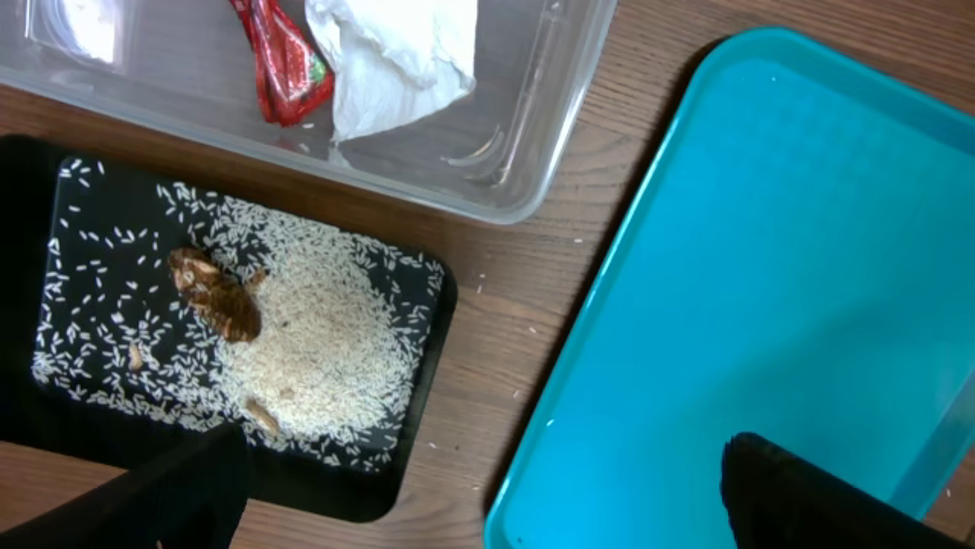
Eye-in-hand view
**Question:** Using depth, how far is the white napkin at [393, 43] from the red wrapper at [296, 78]? Roughly is fine. Tell me briefly.
**Answer:** Around 0.06m, point to point.

**Question:** How far does the brown scrap at [218, 298] extend at its longest? Roughly is fine. Tell me briefly.
**Answer:** Roughly 0.07m at its longest.

**Question:** Which has the larger depth value, the brown scrap at [218, 298] or the white napkin at [393, 43]? Tell me briefly.
**Answer:** the brown scrap

**Question:** I'd like to know the width of the brown scrap at [218, 298]. Roughly is fine. Answer in a sentence.
**Answer:** It's about 0.03m across.

**Question:** i need the depth for the black tray at [63, 426]
Roughly is fine. Tell me briefly.
**Answer:** About 0.33m from the camera.

